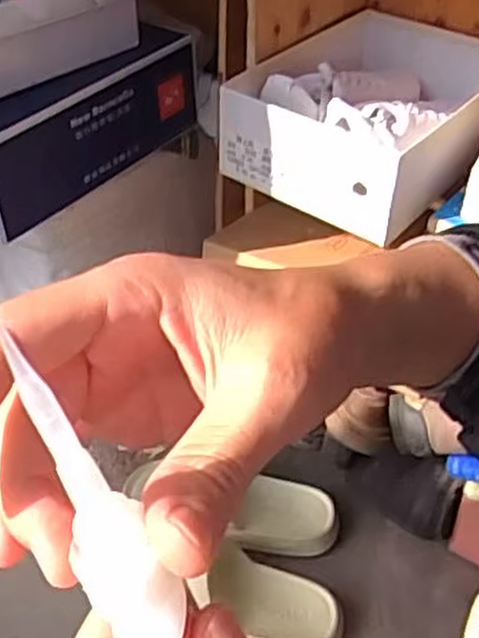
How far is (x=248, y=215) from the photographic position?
2.747 ft

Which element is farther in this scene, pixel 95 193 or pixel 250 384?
pixel 95 193

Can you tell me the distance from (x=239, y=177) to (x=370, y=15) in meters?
0.279

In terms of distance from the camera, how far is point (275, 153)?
713mm

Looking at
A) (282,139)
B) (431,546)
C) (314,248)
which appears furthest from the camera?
(431,546)

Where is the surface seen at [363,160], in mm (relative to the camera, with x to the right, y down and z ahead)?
(111, -142, 656)

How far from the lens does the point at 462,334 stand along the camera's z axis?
0.918 feet

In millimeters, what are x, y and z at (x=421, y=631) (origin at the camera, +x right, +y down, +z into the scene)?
(192, 329, 834)

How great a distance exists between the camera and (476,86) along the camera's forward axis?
82.7 centimetres

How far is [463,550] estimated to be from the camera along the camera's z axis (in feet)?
2.881

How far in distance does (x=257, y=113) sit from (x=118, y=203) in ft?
0.784

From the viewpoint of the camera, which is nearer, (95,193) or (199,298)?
(199,298)

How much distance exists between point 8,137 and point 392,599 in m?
0.627

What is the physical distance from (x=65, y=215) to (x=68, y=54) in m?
0.172

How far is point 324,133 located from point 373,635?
0.522 m

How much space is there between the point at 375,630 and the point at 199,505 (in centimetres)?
72.2

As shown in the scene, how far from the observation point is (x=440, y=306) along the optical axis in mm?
265

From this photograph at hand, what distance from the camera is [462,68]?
2.706 ft

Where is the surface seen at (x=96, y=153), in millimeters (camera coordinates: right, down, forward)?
(-157, -182, 797)

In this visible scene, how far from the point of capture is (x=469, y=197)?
666mm

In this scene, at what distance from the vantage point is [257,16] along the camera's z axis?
0.732 meters

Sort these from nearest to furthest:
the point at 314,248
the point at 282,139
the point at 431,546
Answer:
the point at 282,139
the point at 314,248
the point at 431,546
